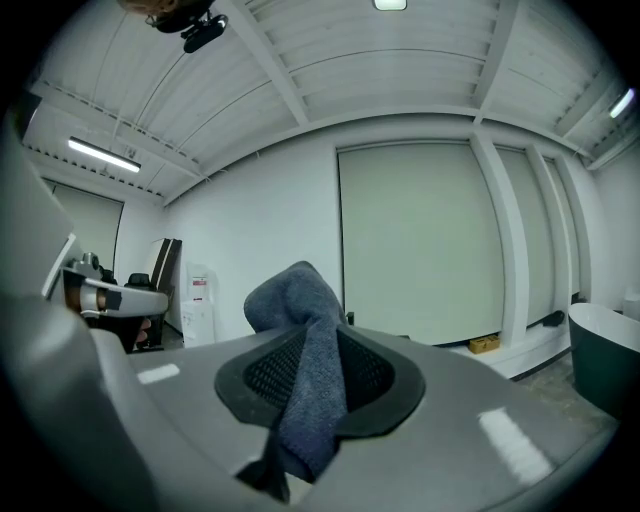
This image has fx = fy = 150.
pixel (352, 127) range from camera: 4.1 ft
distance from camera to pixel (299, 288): 0.4 ft
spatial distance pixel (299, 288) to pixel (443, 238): 4.6 ft
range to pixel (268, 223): 4.6 ft
